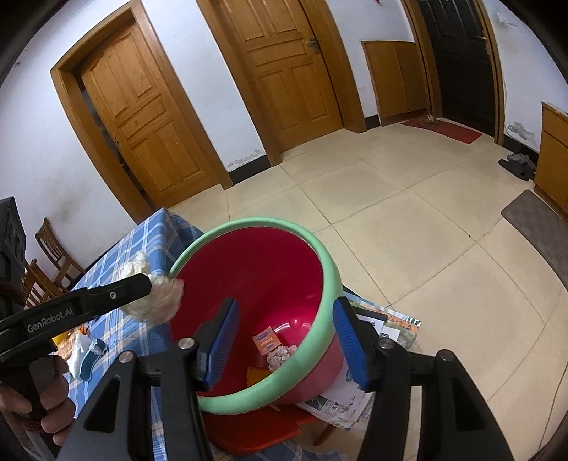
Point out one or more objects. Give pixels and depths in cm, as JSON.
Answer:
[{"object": "beige tiled floor", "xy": [408, 220], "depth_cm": 88.0}]

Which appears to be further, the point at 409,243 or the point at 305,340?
the point at 409,243

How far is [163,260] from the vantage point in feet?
0.938

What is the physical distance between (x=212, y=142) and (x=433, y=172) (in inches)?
61.76

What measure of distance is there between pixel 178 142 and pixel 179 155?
13.4 centimetres

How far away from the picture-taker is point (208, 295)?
339 mm

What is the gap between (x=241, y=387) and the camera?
307 mm

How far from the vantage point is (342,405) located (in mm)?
291

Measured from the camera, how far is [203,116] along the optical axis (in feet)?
4.376

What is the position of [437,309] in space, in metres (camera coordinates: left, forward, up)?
(-0.508, 0.572, -0.208)

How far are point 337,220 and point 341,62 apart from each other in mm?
1474

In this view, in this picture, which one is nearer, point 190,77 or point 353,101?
point 190,77

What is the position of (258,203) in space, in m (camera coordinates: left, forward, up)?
(0.169, 1.405, 0.281)

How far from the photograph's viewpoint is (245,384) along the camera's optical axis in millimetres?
325

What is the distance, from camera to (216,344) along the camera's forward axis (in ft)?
0.257

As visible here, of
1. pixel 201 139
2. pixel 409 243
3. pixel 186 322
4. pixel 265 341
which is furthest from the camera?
pixel 201 139

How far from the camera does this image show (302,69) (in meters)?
1.474

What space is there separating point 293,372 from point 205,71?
5.791 ft
